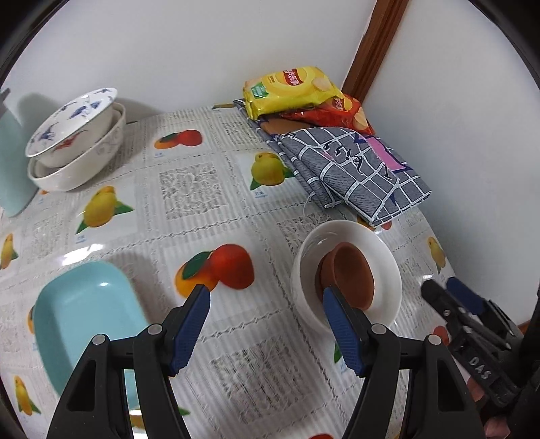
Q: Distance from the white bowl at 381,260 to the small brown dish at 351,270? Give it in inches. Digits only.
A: 1.7
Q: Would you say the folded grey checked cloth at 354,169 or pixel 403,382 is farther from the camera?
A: folded grey checked cloth at 354,169
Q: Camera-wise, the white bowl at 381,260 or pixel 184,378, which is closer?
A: pixel 184,378
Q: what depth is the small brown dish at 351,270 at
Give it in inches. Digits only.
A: 7.6
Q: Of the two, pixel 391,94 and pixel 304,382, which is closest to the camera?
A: pixel 304,382
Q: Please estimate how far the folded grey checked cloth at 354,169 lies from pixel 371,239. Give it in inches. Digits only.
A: 5.8
